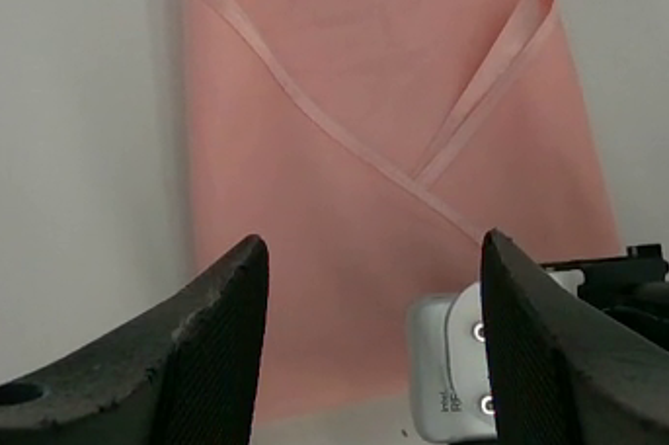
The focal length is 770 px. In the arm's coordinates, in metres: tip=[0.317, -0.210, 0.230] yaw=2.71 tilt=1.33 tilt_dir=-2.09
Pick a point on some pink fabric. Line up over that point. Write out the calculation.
Pink fabric: at (389, 110)
Going straight down, the gripper lands at: (214, 393)
Offset right in the picture ≈ 0.081 m
Offset up in the picture ≈ 0.151 m
Picture right, in the arm's axes = (cos(yaw), sin(yaw)) = (cos(2.71), sin(2.71)) = (-0.908, 0.418)
Picture up, in the arm's axes = (-sin(yaw), cos(yaw)) = (-0.418, -0.908)
Move = offset right × picture right + offset up × picture up = 0.081 × (-0.908, 0.418) + 0.151 × (-0.418, -0.908) = (-0.137, -0.103) m
New position = tip + move = (0.317, -0.210) + (-0.137, -0.103) = (0.180, -0.313) m
Distance to move = √((-0.137)² + (-0.103)²) = 0.171 m
Already lined up (within 0.02 m)? 0.171 ≥ 0.02, so no
